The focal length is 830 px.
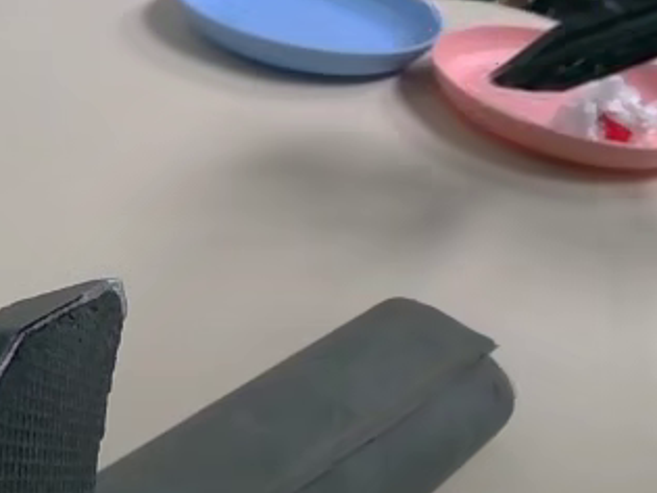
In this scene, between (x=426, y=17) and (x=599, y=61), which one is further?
(x=426, y=17)

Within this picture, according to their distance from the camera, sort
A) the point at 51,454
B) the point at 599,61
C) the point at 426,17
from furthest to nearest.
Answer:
the point at 426,17 → the point at 599,61 → the point at 51,454

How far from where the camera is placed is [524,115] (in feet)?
1.671

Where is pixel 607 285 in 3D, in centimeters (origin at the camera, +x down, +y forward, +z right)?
(1.8, 37.2, 12.7)

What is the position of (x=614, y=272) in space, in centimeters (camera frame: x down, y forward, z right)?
(1.2, 38.2, 13.3)

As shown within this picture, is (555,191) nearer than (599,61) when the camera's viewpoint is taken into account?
No

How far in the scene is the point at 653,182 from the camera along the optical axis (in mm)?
472

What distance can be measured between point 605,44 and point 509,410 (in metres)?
0.165

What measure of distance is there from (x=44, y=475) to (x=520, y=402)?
0.795 ft

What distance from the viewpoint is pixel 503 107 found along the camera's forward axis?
0.517 metres

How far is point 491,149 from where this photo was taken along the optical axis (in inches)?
18.68

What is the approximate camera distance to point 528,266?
0.376m

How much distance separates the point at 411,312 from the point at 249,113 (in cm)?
22.1

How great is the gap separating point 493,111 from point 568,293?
0.495ft

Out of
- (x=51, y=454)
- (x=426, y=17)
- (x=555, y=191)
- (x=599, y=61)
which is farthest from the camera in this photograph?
(x=426, y=17)

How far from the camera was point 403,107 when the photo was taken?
50.8 centimetres

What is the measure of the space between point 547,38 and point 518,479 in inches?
7.25

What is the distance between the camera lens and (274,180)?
40.8 centimetres

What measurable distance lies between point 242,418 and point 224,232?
0.141m

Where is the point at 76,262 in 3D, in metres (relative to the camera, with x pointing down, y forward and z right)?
(0.006, 0.330, -0.101)

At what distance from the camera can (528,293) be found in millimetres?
358

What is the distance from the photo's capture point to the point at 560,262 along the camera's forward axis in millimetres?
384
